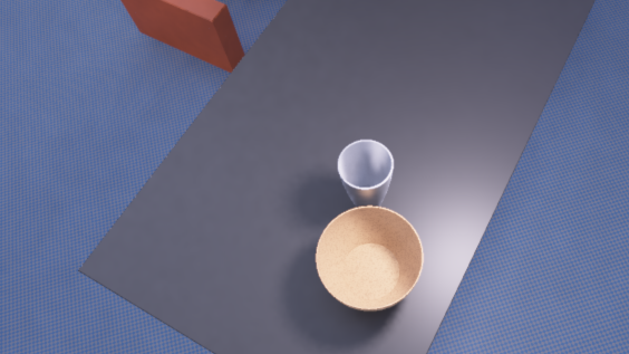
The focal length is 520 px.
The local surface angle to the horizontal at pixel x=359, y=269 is 0°.
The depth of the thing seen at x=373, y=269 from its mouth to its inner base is 0.095 m.
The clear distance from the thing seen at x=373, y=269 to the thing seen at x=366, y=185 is 0.014 m.
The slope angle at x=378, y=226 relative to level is 65°.
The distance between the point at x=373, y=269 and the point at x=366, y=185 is 0.176 m.
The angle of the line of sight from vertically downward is 27°.
